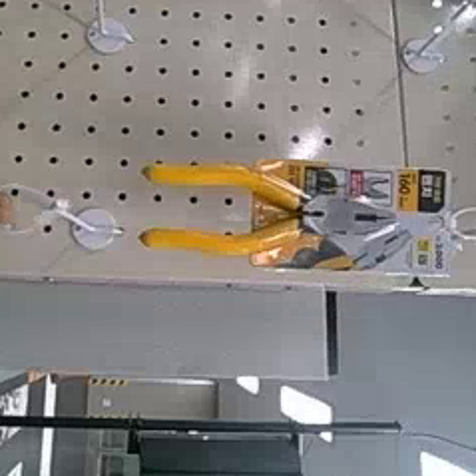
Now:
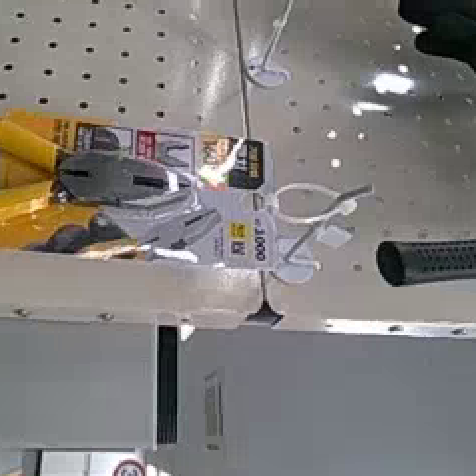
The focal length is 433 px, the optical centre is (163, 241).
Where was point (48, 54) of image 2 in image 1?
[226, 56]
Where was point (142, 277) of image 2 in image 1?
hidden
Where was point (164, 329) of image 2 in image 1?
[329, 295]
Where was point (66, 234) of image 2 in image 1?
[303, 254]
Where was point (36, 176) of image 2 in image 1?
[284, 215]
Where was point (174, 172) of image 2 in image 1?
[381, 206]
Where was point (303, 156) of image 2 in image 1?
[452, 144]
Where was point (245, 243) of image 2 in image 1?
[428, 256]
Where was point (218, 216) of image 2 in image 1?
[409, 235]
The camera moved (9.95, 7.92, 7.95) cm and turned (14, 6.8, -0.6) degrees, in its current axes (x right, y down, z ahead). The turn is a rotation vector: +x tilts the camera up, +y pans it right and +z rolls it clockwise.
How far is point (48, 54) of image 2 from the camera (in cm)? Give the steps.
Match in image 1: (226, 56)
Lens distortion: small
Without the rotation = (226, 56) rotated by (-14, -6.8, 0.6) degrees = (173, 173)
Disparity in x = 173 - 48 = 125 px
Pixels from centre = 173 - 163 = 10 px
Depth = (focal length × move right - pixels from centre × move ahead) / disparity = (433 × 9.95 - 10 × 7.95) / 125 = (4308.35 - 79.5) / 125 = 4228.85 / 125 = 33.8 cm
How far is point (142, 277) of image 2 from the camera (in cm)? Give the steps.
Match in image 1: hidden, so can't triangulate
Estimated depth ≈ 27.0 cm
